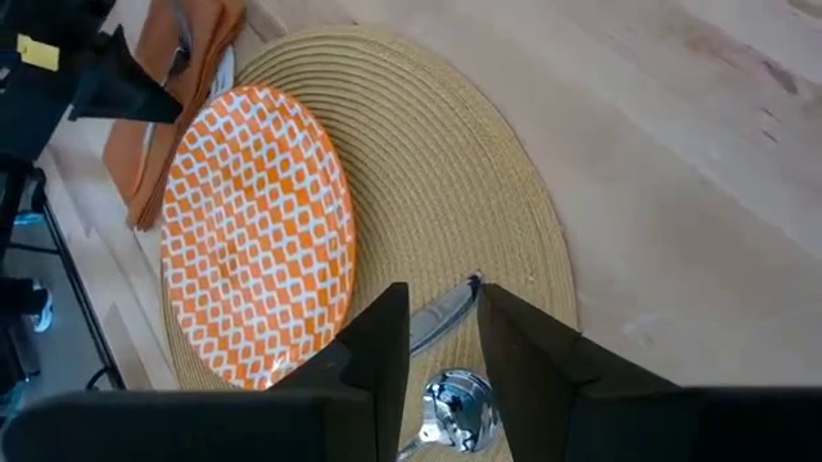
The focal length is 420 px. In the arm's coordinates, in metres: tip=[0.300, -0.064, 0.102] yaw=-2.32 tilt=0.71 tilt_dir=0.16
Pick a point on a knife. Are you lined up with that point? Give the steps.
Knife: at (434, 320)
Going straight down, the gripper lands at: (558, 282)
Offset right in the picture ≈ -0.067 m
Offset up in the picture ≈ -0.023 m
Picture right, in the arm's axes = (cos(yaw), sin(yaw)) = (cos(-2.32), sin(-2.32)) = (-0.681, -0.732)
Picture up, in the arm's axes = (-sin(yaw), cos(yaw)) = (0.732, -0.681)
Move = offset right * picture right + offset up * picture up = -0.067 * (-0.681, -0.732) + (-0.023) * (0.732, -0.681) = (0.029, 0.065) m
Goal = tip + move = (0.300, -0.064) + (0.029, 0.065) = (0.329, 0.001) m
Distance to move = sqrt(0.029^2 + 0.065^2) = 0.071 m
Lined up (within 0.02 m)? 0.071 >= 0.02, so no
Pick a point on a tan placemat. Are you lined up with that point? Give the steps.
Tan placemat: at (455, 213)
Going straight down, the gripper lands at: (558, 282)
Offset right in the picture ≈ -0.053 m
Offset up in the picture ≈ 0.034 m
Picture right, in the arm's axes = (cos(yaw), sin(yaw)) = (cos(-2.32), sin(-2.32)) = (-0.681, -0.732)
Picture up, in the arm's axes = (-sin(yaw), cos(yaw)) = (0.732, -0.681)
Move = offset right * picture right + offset up * picture up = -0.053 * (-0.681, -0.732) + 0.034 * (0.732, -0.681) = (0.061, 0.016) m
Goal = tip + move = (0.300, -0.064) + (0.061, 0.016) = (0.361, -0.048) m
Distance to move = sqrt(0.061^2 + 0.016^2) = 0.063 m
Lined up (within 0.02 m)? 0.063 >= 0.02, so no
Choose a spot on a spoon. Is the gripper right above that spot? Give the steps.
Spoon: at (460, 416)
Going straight down, the gripper lands at: (558, 282)
Offset right in the picture ≈ -0.044 m
Offset up in the picture ≈ -0.067 m
Picture right, in the arm's axes = (cos(yaw), sin(yaw)) = (cos(-2.32), sin(-2.32)) = (-0.681, -0.732)
Picture up, in the arm's axes = (-sin(yaw), cos(yaw)) = (0.732, -0.681)
Move = offset right * picture right + offset up * picture up = -0.044 * (-0.681, -0.732) + (-0.067) * (0.732, -0.681) = (-0.019, 0.078) m
Goal = tip + move = (0.300, -0.064) + (-0.019, 0.078) = (0.281, 0.014) m
Distance to move = sqrt((-0.019)^2 + 0.078^2) = 0.080 m
Lined up (within 0.02 m)? 0.080 >= 0.02, so no
